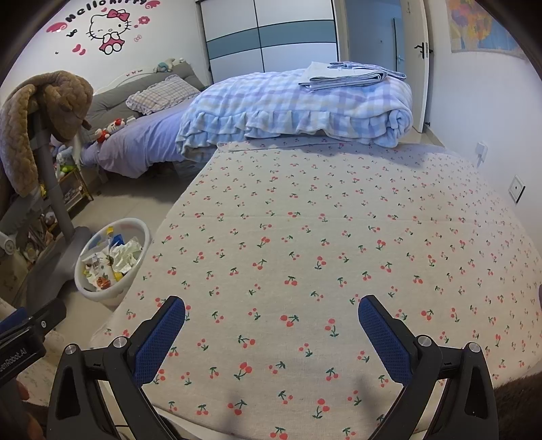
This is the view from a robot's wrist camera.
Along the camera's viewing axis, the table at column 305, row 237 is 27 cm out.
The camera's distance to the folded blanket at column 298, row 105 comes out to 42 cm.
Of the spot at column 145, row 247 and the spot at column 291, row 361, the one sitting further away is the spot at column 145, row 247.
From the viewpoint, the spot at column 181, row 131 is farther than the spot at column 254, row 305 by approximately 36 cm.
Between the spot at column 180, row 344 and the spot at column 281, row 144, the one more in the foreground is the spot at column 180, row 344.
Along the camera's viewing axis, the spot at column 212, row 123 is 51 cm out.
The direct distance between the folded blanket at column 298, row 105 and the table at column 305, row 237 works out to 35 cm.
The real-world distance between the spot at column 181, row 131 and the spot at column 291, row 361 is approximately 68 cm.
